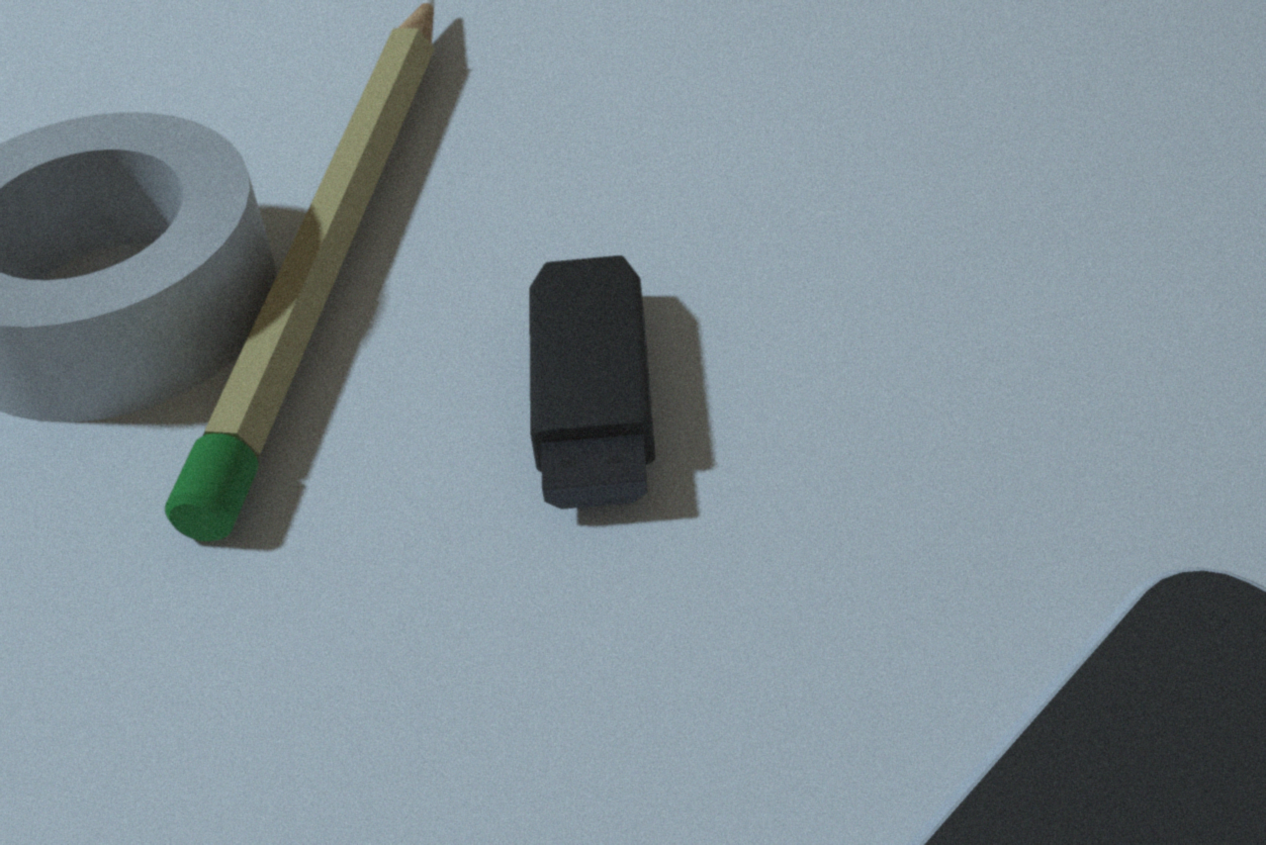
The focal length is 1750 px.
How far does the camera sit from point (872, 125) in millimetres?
297

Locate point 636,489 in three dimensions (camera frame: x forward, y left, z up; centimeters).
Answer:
(23.4, 0.0, -0.9)

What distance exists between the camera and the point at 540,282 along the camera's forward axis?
10.23 inches

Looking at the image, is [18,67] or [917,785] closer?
[917,785]

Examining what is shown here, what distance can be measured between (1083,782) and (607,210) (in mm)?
131

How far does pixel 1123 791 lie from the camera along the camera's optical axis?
0.192m

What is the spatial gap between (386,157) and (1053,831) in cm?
16.2

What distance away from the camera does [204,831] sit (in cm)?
20.7

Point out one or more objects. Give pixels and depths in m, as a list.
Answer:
- pencil (299, 294): 0.263 m

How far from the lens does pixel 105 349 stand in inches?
9.90

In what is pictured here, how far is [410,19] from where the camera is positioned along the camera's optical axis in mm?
318

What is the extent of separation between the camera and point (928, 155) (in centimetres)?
29.0

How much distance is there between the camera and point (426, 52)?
314 millimetres

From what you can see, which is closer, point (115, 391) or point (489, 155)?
point (115, 391)

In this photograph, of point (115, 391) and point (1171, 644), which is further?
point (115, 391)

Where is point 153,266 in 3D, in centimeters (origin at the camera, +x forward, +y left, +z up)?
(25.4, 7.0, 2.3)

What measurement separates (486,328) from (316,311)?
1.01 inches

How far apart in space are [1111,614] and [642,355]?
0.244ft
